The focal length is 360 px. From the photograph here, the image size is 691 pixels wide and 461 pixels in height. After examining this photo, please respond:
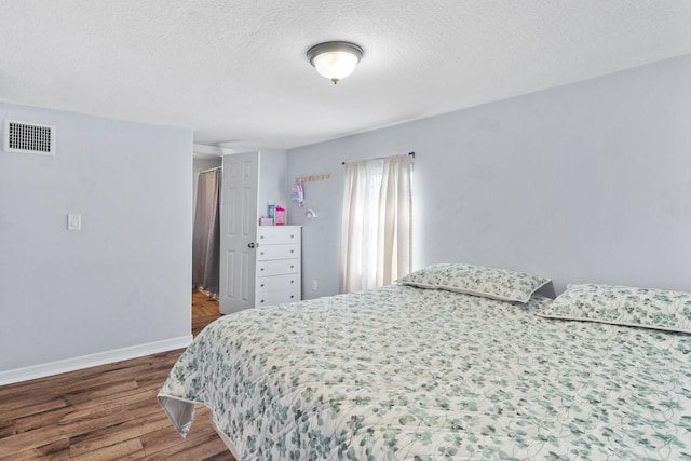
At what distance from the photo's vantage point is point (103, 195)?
10.2 feet

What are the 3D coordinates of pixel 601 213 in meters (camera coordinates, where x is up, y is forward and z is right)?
(0.11, 2.29, 1.61)

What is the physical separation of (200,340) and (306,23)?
5.39 ft

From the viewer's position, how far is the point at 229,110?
3.01m

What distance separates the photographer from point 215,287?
5.45 meters

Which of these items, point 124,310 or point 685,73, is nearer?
point 685,73

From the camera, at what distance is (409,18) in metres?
1.62

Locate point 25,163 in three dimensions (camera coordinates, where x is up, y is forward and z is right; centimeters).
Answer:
(51, 279, -246)

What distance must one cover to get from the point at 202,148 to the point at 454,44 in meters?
3.45

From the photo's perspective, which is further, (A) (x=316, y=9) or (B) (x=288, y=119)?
(B) (x=288, y=119)

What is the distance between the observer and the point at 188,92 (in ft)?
8.34

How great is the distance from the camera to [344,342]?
156 centimetres

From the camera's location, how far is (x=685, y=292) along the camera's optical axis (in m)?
1.95

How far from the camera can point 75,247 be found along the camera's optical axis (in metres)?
2.99

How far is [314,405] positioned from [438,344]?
0.66 metres

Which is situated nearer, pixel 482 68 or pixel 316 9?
pixel 316 9

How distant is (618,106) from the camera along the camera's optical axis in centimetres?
224

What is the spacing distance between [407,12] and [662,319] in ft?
6.05

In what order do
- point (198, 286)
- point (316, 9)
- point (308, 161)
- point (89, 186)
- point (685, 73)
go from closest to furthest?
point (316, 9)
point (685, 73)
point (89, 186)
point (308, 161)
point (198, 286)

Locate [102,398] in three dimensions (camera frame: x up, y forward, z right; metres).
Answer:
(-1.16, 2.51, -1.68)

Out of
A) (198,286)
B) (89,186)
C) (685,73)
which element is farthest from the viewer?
(198,286)

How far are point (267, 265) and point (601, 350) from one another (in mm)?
3373

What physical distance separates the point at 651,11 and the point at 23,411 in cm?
405
